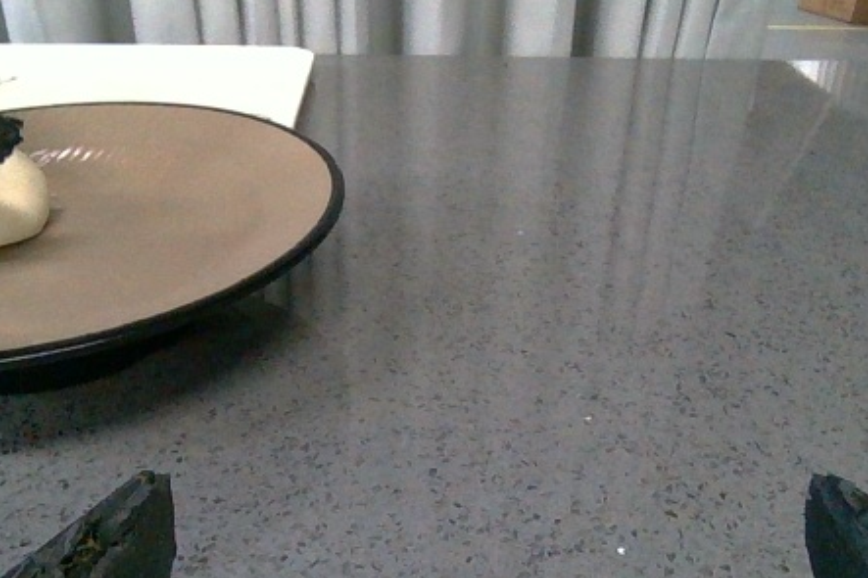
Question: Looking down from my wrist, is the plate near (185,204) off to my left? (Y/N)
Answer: Y

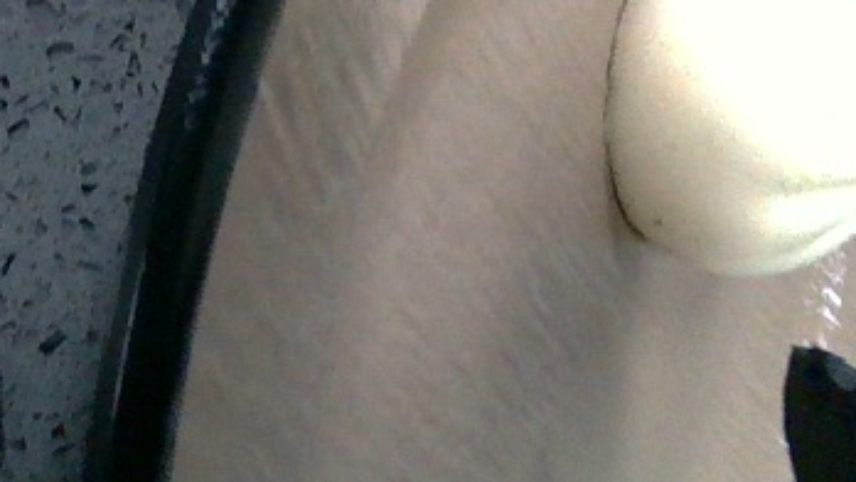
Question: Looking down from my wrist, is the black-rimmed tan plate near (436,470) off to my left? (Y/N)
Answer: N

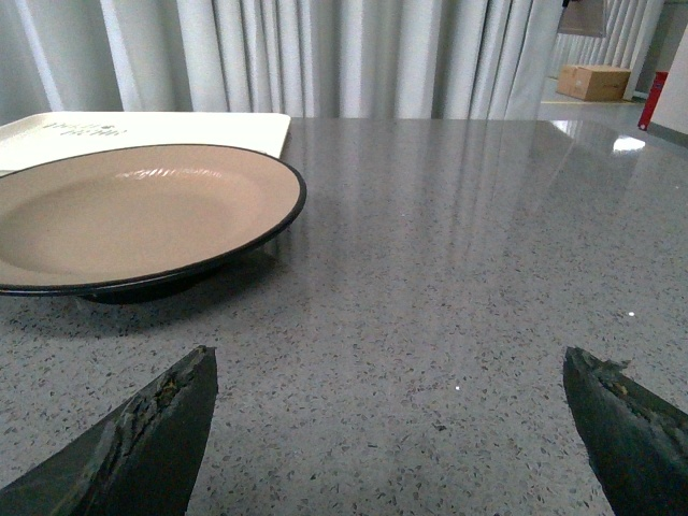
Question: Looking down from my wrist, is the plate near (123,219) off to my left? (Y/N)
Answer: Y

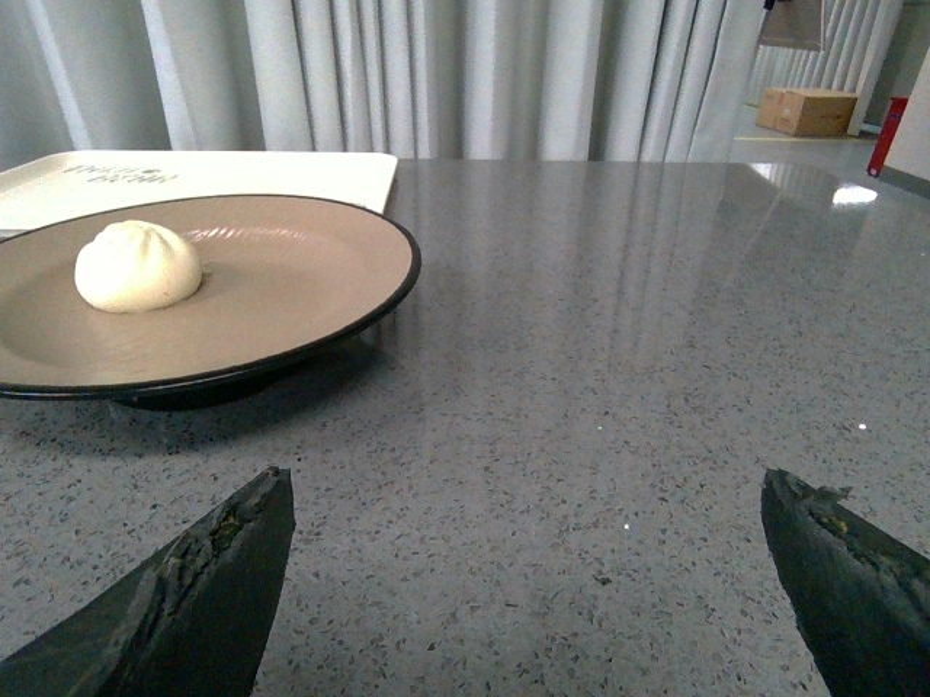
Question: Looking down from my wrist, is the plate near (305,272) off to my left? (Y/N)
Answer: Y

